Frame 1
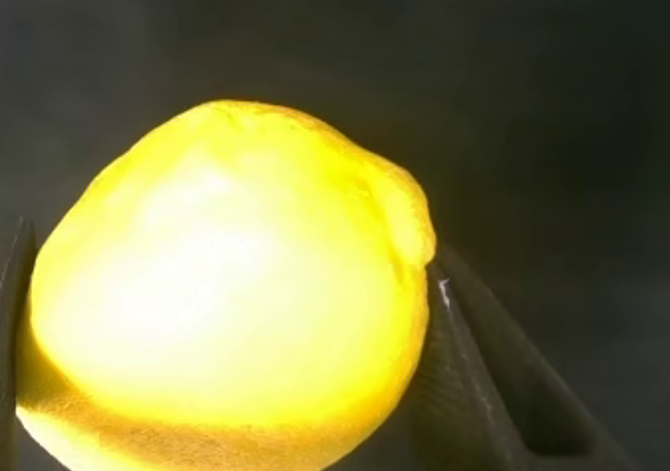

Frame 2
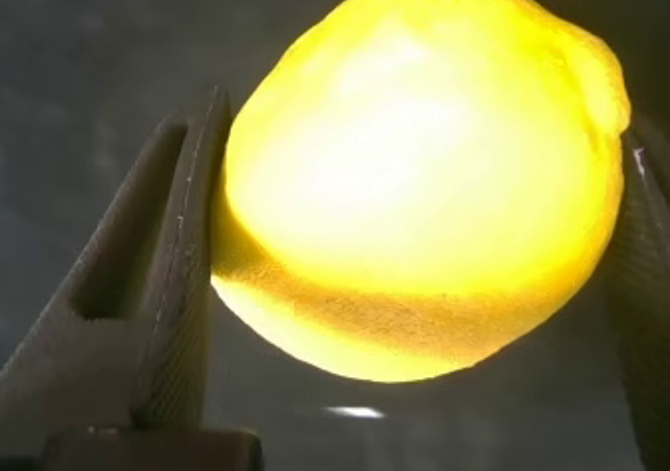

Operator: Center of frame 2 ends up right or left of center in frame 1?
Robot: left
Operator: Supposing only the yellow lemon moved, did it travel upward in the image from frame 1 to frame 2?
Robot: yes
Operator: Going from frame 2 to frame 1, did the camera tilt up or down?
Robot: up
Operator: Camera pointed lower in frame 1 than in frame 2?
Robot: no
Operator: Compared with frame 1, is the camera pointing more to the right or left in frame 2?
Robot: left
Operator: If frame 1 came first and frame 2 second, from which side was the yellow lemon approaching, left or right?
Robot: left
